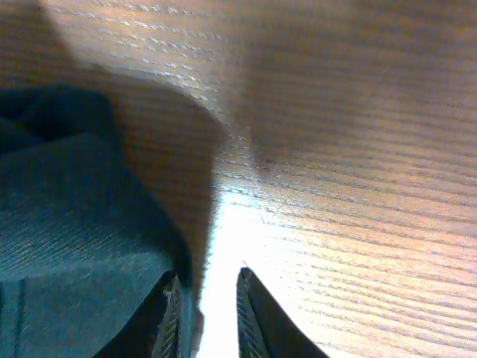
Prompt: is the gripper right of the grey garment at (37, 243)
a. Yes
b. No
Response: a. Yes

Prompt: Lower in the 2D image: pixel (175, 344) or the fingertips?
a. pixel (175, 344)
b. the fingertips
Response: a. pixel (175, 344)

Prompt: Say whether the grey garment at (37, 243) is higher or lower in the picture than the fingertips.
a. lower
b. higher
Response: b. higher

